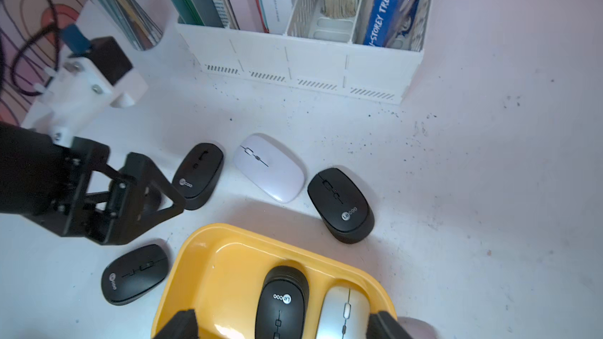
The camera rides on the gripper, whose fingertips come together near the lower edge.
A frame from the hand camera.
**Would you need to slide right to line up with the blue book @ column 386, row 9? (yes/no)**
Yes

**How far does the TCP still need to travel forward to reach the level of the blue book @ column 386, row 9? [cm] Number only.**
26.8

